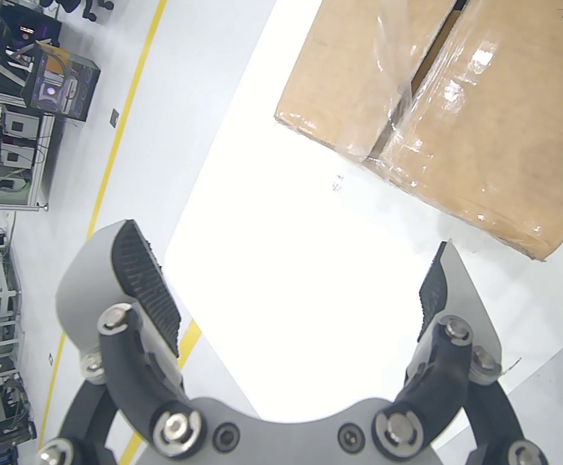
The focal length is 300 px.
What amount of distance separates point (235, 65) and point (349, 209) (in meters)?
1.301

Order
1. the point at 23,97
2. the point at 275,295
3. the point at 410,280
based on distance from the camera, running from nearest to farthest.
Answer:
the point at 410,280, the point at 275,295, the point at 23,97

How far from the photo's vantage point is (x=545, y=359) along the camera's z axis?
279 mm

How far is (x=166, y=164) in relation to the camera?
177.5cm

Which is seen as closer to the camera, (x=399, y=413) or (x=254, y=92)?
(x=399, y=413)

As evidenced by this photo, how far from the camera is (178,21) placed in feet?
5.578

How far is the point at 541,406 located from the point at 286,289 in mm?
807

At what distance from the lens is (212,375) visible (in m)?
1.519

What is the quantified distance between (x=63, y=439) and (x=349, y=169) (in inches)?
15.74

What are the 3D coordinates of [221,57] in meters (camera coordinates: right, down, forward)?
(-0.307, -0.887, 1.472)

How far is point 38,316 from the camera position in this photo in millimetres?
3415

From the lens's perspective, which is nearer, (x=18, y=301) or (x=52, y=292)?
(x=52, y=292)

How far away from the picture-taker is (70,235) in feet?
9.007

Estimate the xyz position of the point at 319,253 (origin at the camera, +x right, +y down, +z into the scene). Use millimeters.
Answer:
(57, 31, 445)

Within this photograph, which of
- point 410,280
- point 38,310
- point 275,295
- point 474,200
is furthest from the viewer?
point 38,310

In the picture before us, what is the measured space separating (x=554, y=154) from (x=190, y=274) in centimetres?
61.3

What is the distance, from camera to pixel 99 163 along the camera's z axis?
234.5 centimetres

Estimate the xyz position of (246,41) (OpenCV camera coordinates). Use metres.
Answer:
(-0.164, -0.900, 1.361)

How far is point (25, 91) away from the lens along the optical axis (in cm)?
217.8

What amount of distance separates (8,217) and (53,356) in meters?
2.489

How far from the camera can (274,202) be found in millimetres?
495

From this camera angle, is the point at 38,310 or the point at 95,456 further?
the point at 38,310

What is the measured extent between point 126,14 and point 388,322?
275.1 centimetres
